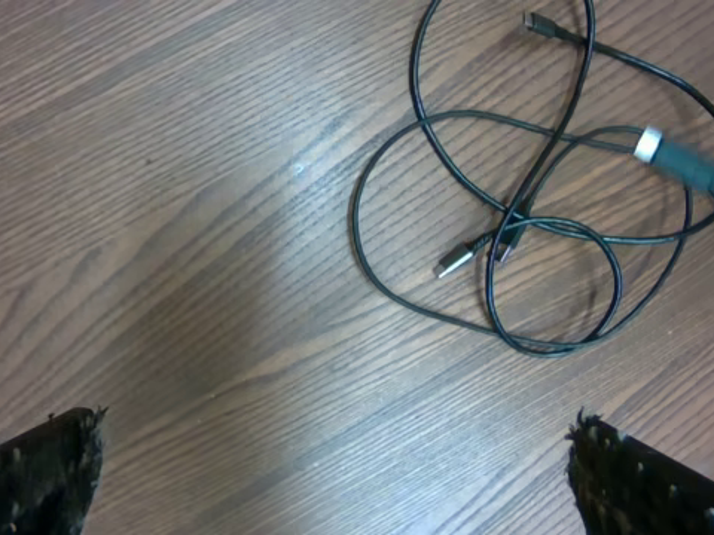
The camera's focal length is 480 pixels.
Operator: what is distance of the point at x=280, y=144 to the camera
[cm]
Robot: 31.9 cm
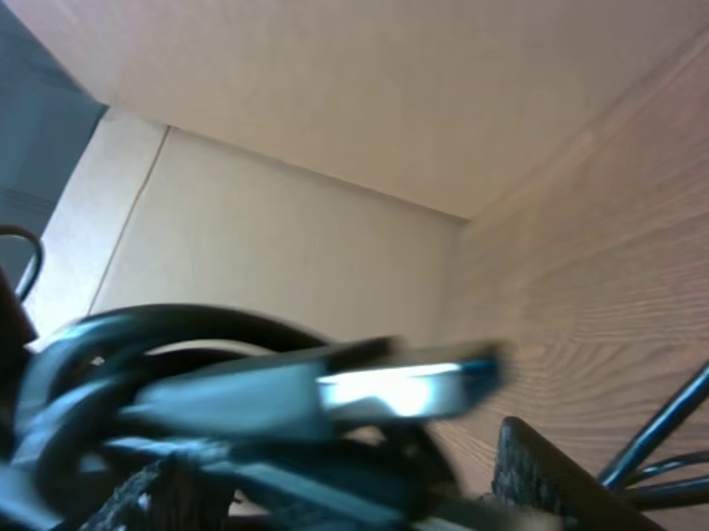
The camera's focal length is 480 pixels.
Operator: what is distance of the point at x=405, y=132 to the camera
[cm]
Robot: 67.9 cm
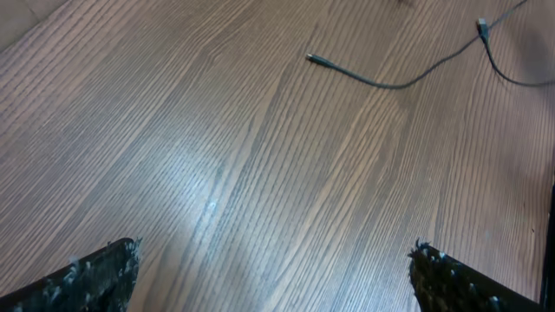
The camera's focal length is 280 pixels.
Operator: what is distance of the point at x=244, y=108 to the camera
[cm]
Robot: 35.4 cm
